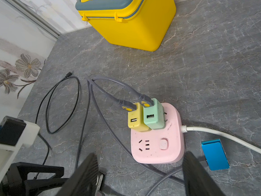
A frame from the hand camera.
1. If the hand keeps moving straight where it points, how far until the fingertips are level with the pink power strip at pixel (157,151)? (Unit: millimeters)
114 mm
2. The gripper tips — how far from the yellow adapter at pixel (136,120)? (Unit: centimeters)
15.7 cm
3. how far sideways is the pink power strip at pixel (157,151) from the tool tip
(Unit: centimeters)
3.5 cm right
